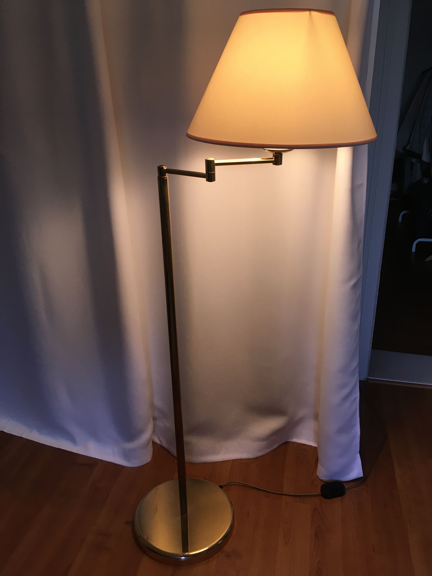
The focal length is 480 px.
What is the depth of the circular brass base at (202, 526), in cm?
149.3
